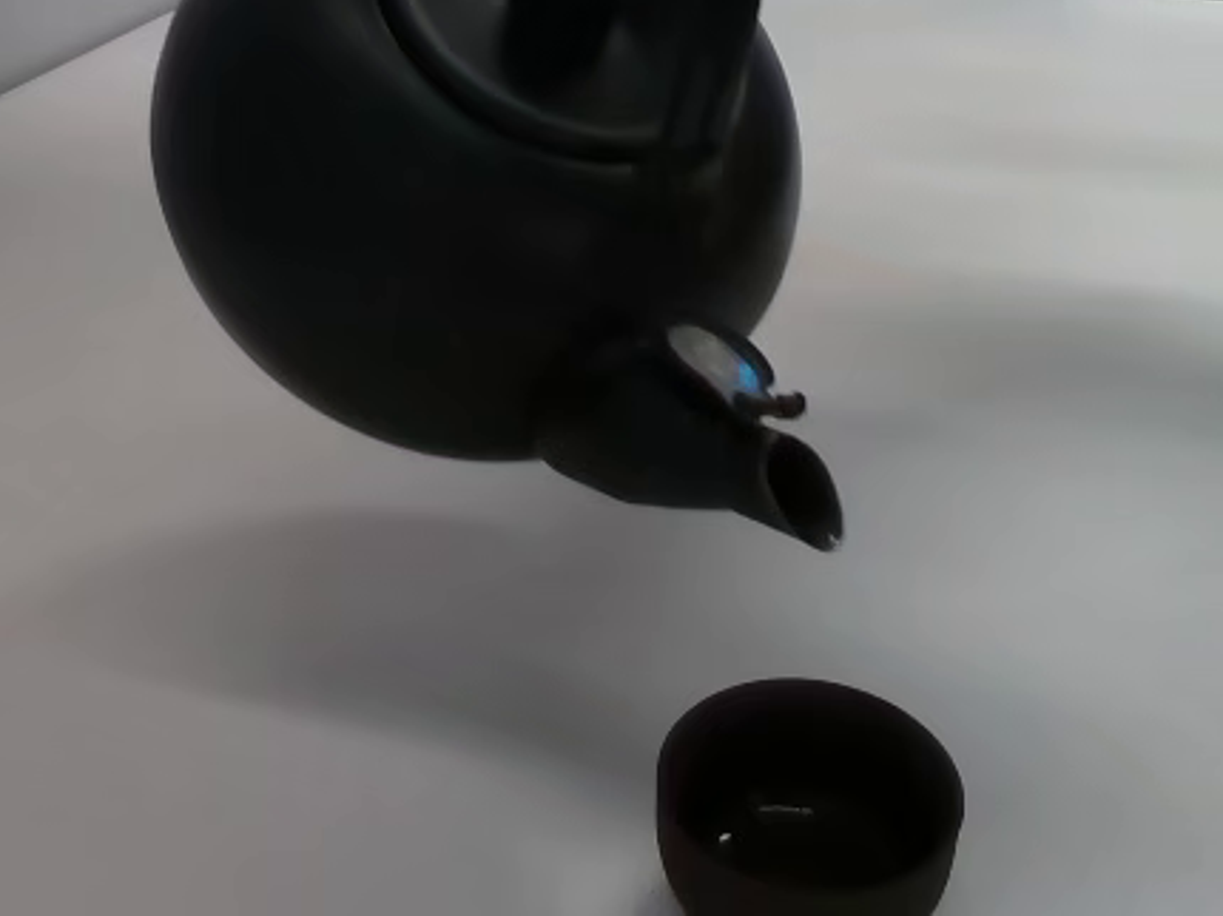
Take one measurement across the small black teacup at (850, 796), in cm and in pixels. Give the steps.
Actual size: about 5.1 cm
Opposite edges: (658, 796), (962, 796)
Size in pixels = 962 - 658 = 304 px
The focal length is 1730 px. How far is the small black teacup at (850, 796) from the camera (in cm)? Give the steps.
Depth = focal length * actual size / size in pixels = 1730 * 5.1 / 304 = 29.0 cm
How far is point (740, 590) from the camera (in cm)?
39.1
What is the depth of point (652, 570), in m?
0.397
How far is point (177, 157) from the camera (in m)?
0.304
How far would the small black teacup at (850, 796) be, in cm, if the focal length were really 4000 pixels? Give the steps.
Depth = focal length * actual size / size in pixels = 4000 * 5.1 / 304 = 67.1 cm
